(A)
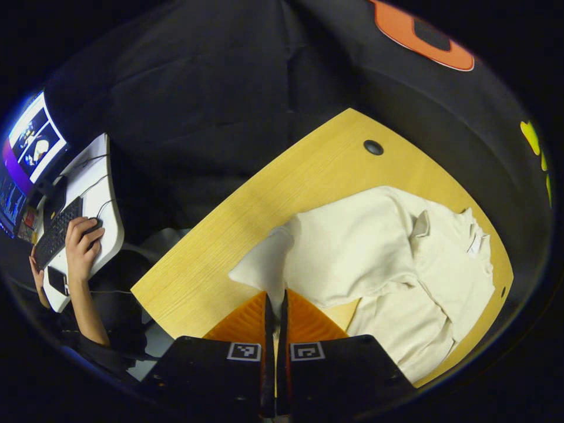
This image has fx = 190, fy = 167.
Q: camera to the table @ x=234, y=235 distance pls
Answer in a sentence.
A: It's 11.5 inches away.
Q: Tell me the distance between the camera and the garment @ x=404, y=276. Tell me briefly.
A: Looks like 8.3 inches.
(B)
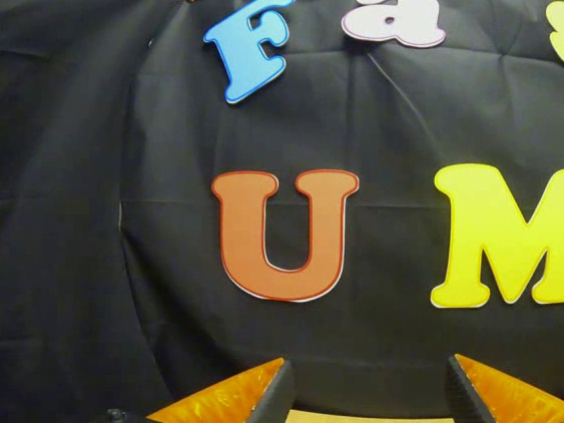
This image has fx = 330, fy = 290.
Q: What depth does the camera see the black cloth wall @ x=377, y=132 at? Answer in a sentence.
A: I'd estimate 18.1 inches.
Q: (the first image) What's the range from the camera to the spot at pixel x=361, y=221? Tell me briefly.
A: Roughly 11.6 inches.
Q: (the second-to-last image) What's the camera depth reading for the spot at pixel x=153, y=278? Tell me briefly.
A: 9.8 inches, roughly.
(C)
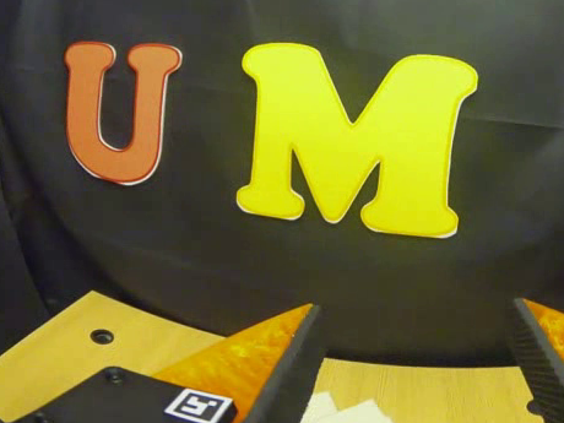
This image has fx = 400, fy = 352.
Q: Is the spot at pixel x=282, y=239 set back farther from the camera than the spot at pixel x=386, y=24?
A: yes
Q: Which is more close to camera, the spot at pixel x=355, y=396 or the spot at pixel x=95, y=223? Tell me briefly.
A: The spot at pixel x=355, y=396, it seems.
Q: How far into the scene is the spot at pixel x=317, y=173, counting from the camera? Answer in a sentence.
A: It's 24.5 inches away.
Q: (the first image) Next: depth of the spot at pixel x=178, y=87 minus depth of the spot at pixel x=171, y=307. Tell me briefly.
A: About 5.8 inches further away.
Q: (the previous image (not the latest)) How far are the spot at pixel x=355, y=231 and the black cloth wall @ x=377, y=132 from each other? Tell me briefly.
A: Around 6.9 inches, point to point.
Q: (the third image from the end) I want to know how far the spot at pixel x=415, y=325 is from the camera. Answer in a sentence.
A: I'd say 8.2 inches.
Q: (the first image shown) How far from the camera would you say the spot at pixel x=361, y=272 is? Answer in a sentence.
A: It's roughly 10.0 inches from the lens.
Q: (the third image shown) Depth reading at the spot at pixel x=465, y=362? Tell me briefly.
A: Depth: 27.2 inches.
